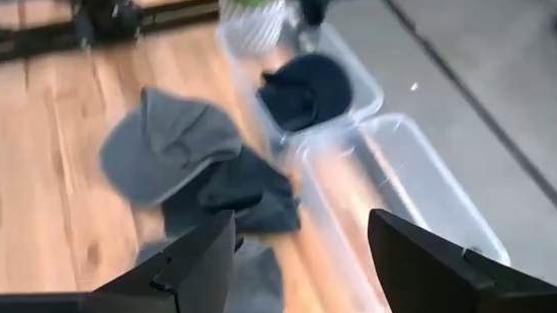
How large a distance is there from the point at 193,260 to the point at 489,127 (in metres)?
2.098

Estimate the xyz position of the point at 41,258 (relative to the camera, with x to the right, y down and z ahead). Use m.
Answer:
(-0.354, 0.152, 0.475)

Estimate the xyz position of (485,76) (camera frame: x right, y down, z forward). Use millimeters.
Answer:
(1260, -486, 1993)

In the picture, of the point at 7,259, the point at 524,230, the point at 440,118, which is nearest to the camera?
the point at 7,259

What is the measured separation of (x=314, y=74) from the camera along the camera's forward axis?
22.08 inches

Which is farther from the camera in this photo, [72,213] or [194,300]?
[72,213]

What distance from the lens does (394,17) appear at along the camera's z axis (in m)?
2.193

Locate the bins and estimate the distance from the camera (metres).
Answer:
(422, 202), 0.515 metres

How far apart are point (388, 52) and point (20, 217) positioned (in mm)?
2000

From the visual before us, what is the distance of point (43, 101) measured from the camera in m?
0.612

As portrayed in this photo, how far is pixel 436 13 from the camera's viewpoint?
7.407ft

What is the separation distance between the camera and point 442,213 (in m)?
0.476

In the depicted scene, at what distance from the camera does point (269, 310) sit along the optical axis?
1.471 feet

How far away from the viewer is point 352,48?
2.006m

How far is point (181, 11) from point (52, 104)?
1.122 ft

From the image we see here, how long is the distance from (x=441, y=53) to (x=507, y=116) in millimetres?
550

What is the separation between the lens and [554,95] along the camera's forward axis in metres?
1.971

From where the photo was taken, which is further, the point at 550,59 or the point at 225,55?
the point at 550,59
